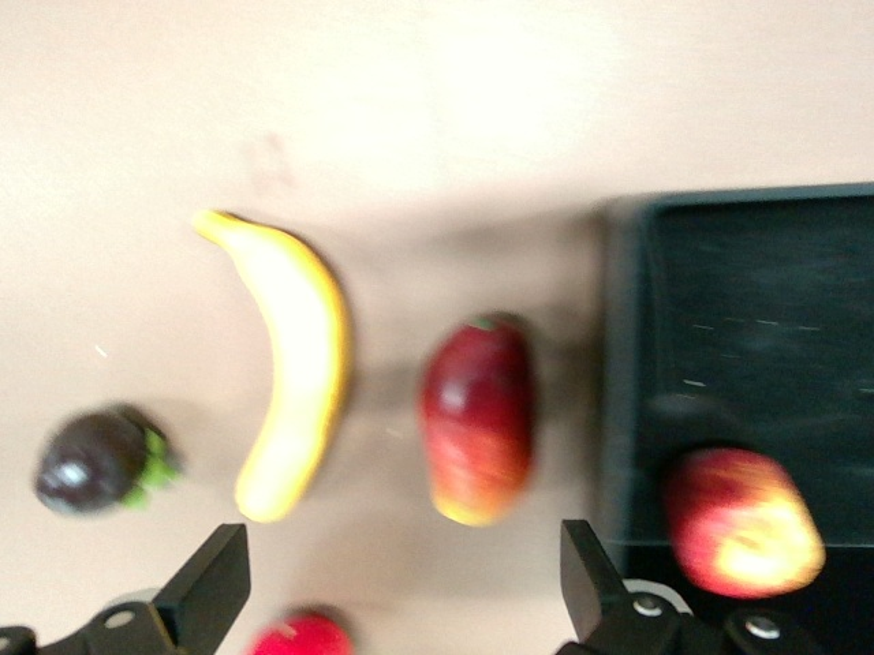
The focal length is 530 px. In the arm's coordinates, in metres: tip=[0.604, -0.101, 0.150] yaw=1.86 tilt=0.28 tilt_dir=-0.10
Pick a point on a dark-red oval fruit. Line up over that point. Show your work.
Dark-red oval fruit: pixel (477, 416)
Spot straight below the gripper: (441, 390)
Gap right in the image: about 0.018 m
Gap up in the image: about -0.013 m
Image right, in the arm's axes = (cos(yaw), sin(yaw)) = (cos(1.86), sin(1.86)) = (-0.285, 0.958)
Image up, in the arm's axes = (-sin(yaw), cos(yaw)) = (-0.958, -0.285)
Move = gap right * image right + gap up * image up = 0.018 * (-0.285, 0.958) + (-0.013) * (-0.958, -0.285) = (0.007, 0.021) m
Goal = tip + move = (0.604, -0.101) + (0.007, 0.021) = (0.611, -0.080) m
Length of the move = sqrt(0.007^2 + 0.021^2) = 0.022 m
Lined up before the move (within 0.02 m)? 0.022 >= 0.02, so no
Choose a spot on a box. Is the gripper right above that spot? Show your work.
Box: pixel (764, 302)
Spot straight below the gripper: (441, 390)
Gap right in the image: about 0.171 m
Gap up in the image: about 0.031 m
Image right, in the arm's axes = (cos(yaw), sin(yaw)) = (cos(1.86), sin(1.86)) = (-0.285, 0.958)
Image up, in the arm's axes = (-sin(yaw), cos(yaw)) = (-0.958, -0.285)
Move = gap right * image right + gap up * image up = 0.171 * (-0.285, 0.958) + 0.031 * (-0.958, -0.285) = (-0.078, 0.155) m
Goal = tip + move = (0.604, -0.101) + (-0.078, 0.155) = (0.526, 0.054) m
Length of the move = sqrt((-0.078)^2 + 0.155^2) = 0.174 m
Lined up (within 0.02 m)? 0.174 >= 0.02, so no
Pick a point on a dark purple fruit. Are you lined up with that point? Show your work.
Dark purple fruit: pixel (97, 466)
Spot straight below the gripper: (441, 390)
Gap right in the image: about -0.201 m
Gap up in the image: about -0.056 m
Image right, in the arm's axes = (cos(yaw), sin(yaw)) = (cos(1.86), sin(1.86)) = (-0.285, 0.958)
Image up, in the arm's axes = (-sin(yaw), cos(yaw)) = (-0.958, -0.285)
Move = gap right * image right + gap up * image up = -0.201 * (-0.285, 0.958) + (-0.056) * (-0.958, -0.285) = (0.111, -0.177) m
Goal = tip + move = (0.604, -0.101) + (0.111, -0.177) = (0.715, -0.278) m
Length of the move = sqrt(0.111^2 + (-0.177)^2) = 0.209 m
Lined up (within 0.02 m)? 0.209 >= 0.02, so no
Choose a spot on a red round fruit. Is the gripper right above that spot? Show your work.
Red round fruit: pixel (302, 635)
Spot straight below the gripper: (441, 390)
Gap right in the image: about -0.099 m
Gap up in the image: about -0.193 m
Image right, in the arm's axes = (cos(yaw), sin(yaw)) = (cos(1.86), sin(1.86)) = (-0.285, 0.958)
Image up, in the arm's axes = (-sin(yaw), cos(yaw)) = (-0.958, -0.285)
Move = gap right * image right + gap up * image up = -0.099 * (-0.285, 0.958) + (-0.193) * (-0.958, -0.285) = (0.213, -0.040) m
Goal = tip + move = (0.604, -0.101) + (0.213, -0.040) = (0.817, -0.141) m
Length of the move = sqrt(0.213^2 + (-0.040)^2) = 0.217 m
Lined up (within 0.02 m)? 0.217 >= 0.02, so no
